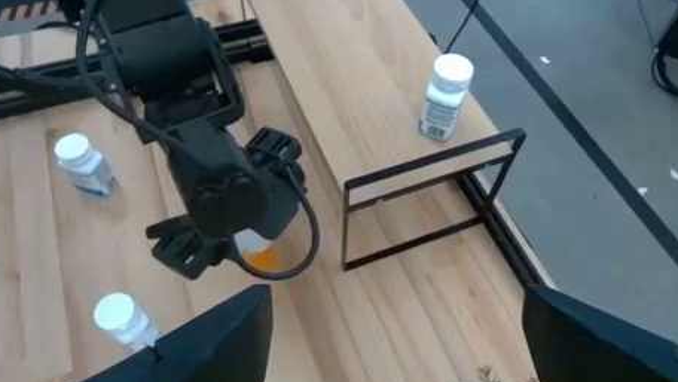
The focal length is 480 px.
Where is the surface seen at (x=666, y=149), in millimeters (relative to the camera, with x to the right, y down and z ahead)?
(1291, -165, 1850)

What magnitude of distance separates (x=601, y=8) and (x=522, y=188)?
49.28 inches

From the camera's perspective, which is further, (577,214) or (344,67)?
(577,214)

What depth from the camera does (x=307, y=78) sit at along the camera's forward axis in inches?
23.15

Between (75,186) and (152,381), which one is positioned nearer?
(152,381)

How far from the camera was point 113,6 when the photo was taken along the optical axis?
0.342 meters

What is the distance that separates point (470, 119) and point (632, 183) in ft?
5.011

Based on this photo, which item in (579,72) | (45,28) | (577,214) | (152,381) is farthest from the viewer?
(579,72)

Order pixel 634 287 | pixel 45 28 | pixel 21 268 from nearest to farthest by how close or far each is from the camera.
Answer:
1. pixel 21 268
2. pixel 45 28
3. pixel 634 287

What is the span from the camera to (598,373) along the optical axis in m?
0.075

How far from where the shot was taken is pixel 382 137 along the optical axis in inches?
21.12

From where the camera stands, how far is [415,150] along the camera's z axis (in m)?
0.526

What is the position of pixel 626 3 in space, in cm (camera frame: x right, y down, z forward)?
(142.7, -92.7, 237.6)

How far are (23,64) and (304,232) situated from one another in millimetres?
542

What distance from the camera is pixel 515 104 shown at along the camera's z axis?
6.436 feet

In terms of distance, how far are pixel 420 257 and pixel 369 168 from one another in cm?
16.8

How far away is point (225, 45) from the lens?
82.0cm

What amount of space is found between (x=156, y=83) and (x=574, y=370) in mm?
339

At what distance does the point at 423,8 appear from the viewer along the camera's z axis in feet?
7.551

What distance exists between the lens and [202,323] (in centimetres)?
8.3

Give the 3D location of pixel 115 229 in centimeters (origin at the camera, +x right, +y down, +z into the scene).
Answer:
(-28.7, 5.0, 63.0)

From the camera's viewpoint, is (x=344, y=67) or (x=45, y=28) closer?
(x=344, y=67)

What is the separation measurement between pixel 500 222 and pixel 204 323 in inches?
23.59
